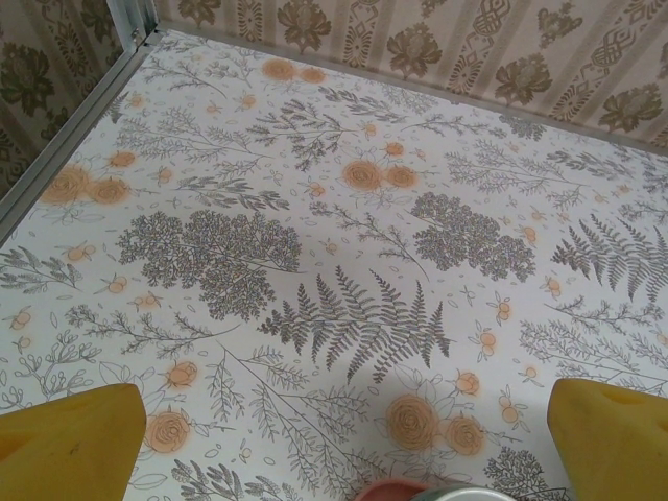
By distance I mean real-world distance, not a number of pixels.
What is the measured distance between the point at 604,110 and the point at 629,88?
0.035 meters

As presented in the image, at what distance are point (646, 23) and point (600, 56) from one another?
4.7 cm

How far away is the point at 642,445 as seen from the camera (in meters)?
0.066

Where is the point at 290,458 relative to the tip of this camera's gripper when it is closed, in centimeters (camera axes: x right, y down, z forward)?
(-3.4, 11.0, 18.8)

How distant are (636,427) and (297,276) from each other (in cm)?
29.8

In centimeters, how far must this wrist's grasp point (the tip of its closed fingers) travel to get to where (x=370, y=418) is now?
22.8

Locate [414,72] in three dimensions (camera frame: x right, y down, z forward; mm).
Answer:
(101, -233, 527)

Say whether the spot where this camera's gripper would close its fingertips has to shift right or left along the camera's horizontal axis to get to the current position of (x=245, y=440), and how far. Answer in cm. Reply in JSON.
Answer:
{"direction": "left", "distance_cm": 6.6}

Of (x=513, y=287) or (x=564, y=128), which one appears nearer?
(x=513, y=287)

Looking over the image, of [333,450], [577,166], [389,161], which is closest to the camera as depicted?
[333,450]

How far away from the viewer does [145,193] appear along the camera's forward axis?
1.227 ft

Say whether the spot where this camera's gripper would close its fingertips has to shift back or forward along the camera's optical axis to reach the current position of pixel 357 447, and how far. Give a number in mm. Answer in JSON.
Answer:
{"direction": "forward", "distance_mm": 197}

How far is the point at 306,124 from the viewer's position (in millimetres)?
445

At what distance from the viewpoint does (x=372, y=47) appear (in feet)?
1.678

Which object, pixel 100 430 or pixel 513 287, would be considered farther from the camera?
pixel 513 287

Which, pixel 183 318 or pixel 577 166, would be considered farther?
pixel 577 166

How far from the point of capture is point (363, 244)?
14.88 inches

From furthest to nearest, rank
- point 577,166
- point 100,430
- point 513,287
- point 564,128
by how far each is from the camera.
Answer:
point 564,128
point 577,166
point 513,287
point 100,430

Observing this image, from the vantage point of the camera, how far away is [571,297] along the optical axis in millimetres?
379

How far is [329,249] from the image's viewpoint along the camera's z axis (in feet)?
1.213

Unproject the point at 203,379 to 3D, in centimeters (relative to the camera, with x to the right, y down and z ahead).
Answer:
(-10.0, 9.5, 30.0)

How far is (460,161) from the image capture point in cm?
44.9

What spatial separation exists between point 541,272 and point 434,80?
0.955 feet

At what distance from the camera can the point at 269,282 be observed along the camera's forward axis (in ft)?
1.136

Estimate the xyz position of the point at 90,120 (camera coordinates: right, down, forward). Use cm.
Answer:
(-25.7, -13.6, 41.9)

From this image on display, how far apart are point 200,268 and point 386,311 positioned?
0.531 ft

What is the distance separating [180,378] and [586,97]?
0.556 metres
